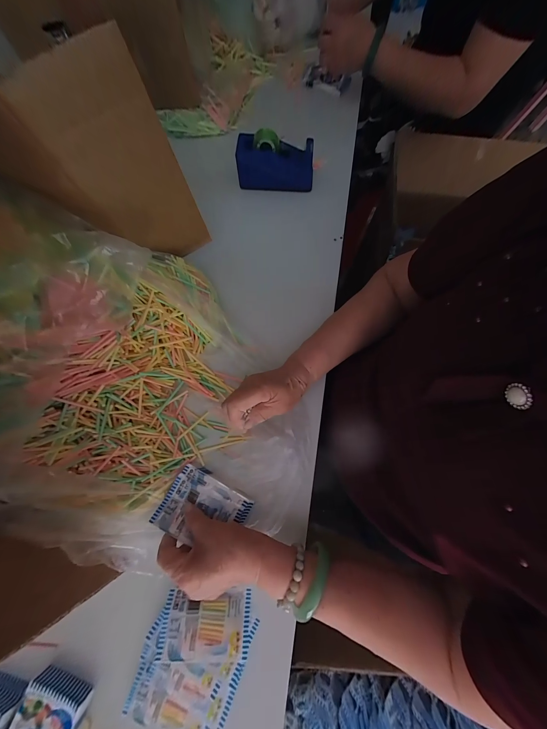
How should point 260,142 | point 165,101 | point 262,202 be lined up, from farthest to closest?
point 165,101
point 262,202
point 260,142

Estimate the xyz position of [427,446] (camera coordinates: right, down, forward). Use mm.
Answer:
(145, 79, 225)

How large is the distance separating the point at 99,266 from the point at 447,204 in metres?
0.834

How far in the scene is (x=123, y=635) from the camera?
1.165ft

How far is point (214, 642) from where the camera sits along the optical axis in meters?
0.285

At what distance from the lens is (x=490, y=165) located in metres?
0.621

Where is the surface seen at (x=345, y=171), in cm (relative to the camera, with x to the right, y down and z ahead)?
(15.9, -42.3, 54.6)

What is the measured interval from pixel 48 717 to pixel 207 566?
26.0cm

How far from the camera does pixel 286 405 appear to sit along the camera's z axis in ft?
1.051

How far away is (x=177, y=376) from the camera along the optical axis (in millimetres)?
395

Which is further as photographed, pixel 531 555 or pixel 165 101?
pixel 165 101

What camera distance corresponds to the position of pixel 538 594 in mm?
148

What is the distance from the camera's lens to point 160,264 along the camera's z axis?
0.405m

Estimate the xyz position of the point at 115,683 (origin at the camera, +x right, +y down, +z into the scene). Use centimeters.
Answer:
(-20.8, 42.2, 31.3)

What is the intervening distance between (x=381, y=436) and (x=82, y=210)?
18.93 inches

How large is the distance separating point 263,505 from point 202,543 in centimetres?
9.3

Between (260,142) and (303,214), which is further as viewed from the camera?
(303,214)

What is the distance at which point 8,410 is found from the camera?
0.986 feet

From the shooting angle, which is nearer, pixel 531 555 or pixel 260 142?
pixel 531 555

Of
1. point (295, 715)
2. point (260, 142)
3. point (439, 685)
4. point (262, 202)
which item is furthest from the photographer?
point (262, 202)

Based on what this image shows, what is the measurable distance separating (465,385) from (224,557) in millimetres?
298

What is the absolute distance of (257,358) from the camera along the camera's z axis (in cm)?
40.2

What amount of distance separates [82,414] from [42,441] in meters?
0.050
